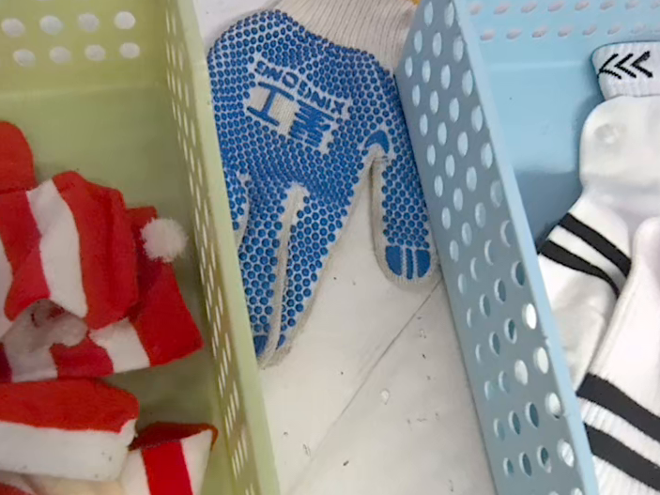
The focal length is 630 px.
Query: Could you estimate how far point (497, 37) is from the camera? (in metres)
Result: 0.333
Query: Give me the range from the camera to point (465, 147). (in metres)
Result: 0.262
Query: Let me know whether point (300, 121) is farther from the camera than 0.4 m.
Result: no
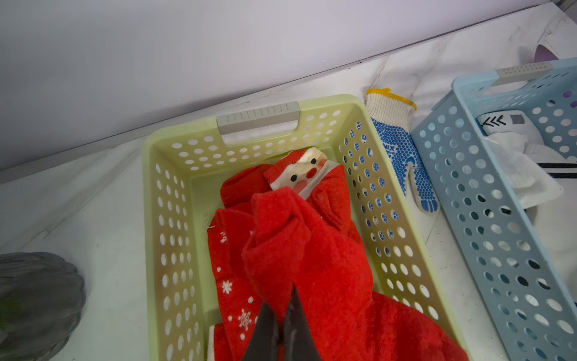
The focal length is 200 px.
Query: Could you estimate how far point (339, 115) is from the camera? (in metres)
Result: 0.217
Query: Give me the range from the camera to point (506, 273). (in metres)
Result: 0.195
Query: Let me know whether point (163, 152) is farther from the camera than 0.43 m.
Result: no
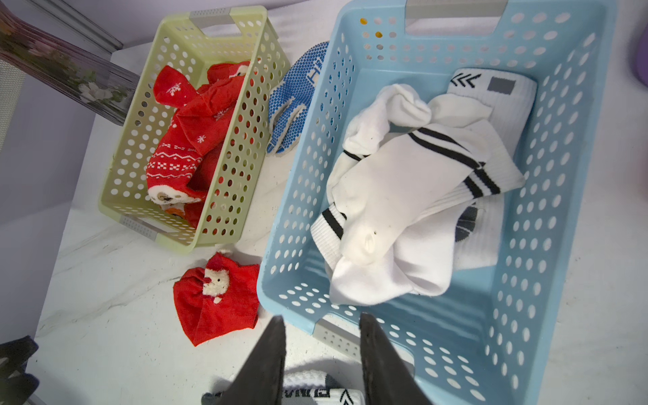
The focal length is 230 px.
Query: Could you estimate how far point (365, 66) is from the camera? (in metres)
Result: 0.295
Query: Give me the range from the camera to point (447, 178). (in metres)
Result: 0.183
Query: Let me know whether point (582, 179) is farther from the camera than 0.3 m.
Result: no
